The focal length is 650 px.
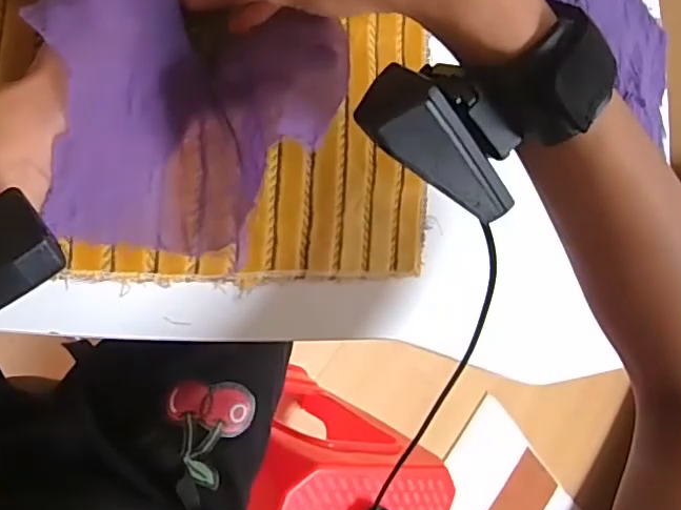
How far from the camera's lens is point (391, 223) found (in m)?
0.39

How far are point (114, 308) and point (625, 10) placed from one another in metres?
0.51

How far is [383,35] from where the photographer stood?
11.34 inches

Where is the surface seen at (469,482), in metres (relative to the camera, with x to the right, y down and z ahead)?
(0.343, 0.562, 1.518)

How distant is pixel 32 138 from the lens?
21.5 centimetres

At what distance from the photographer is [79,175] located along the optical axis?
0.24 metres

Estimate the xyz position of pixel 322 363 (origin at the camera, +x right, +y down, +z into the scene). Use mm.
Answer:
(-30, 212, 1260)

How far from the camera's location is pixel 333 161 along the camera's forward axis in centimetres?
35.9

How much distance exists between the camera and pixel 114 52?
0.23 metres

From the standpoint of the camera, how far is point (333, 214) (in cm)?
36.3

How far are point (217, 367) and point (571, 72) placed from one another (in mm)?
446

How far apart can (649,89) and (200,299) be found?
475mm

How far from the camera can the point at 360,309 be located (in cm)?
37.8

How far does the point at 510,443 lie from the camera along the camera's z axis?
5.208ft

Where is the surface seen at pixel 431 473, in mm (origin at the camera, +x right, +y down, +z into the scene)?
(131, 285, 812)
